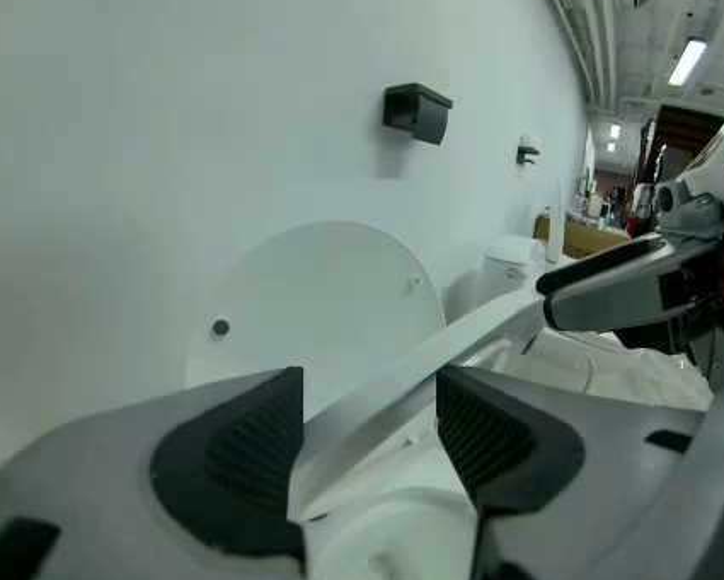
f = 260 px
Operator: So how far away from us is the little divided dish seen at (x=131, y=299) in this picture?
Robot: I'd need a view that shows the little divided dish, and this one doesn't.
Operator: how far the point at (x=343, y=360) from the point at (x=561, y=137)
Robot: About 2865 millimetres.
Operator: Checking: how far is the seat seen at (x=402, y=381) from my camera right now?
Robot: About 94 millimetres.
